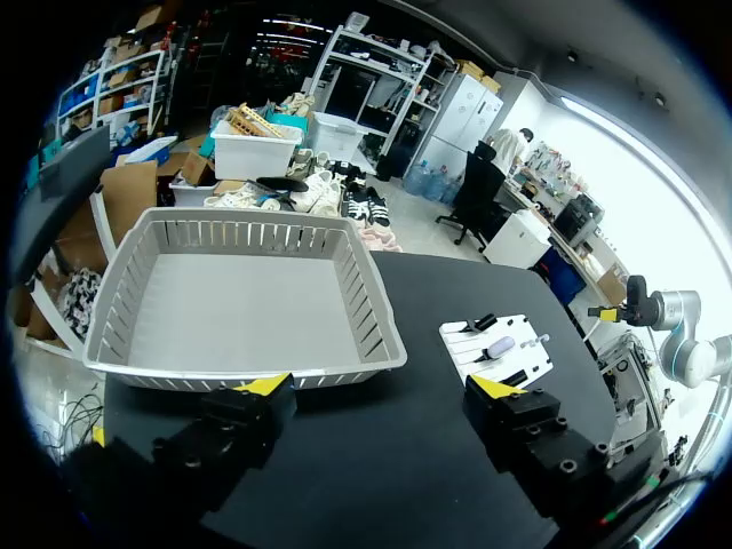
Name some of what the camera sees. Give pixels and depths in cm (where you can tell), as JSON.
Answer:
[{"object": "board", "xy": [528, 356], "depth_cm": 43.5}, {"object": "basket", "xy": [247, 373]}, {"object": "case", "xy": [499, 343], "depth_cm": 34.7}]

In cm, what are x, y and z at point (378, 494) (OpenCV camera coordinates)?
(-0.5, 22.1, 18.8)

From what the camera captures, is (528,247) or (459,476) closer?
(459,476)

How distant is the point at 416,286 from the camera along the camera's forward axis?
451 millimetres

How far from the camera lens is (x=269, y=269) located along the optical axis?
0.34 meters

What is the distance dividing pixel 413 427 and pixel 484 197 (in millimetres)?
2439

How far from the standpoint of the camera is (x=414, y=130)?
2759 mm

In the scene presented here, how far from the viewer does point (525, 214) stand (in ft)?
6.81

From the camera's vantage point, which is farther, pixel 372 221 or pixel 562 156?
pixel 562 156

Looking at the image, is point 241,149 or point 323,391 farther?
point 241,149

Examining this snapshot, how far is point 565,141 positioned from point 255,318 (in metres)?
4.17

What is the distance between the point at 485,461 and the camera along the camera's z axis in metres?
0.25

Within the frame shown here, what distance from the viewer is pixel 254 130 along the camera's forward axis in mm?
823

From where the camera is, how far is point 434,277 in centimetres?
49.4

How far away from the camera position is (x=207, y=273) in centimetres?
28.4

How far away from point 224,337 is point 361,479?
0.745 ft

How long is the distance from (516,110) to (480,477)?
4.18 meters

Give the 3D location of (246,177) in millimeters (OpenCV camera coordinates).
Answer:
(-611, -495, 876)
